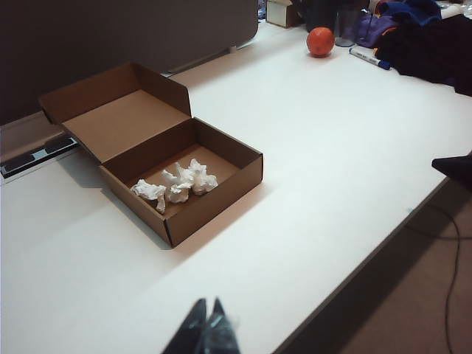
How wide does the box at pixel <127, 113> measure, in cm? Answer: 22 centimetres
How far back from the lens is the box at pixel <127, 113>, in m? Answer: 0.68 metres
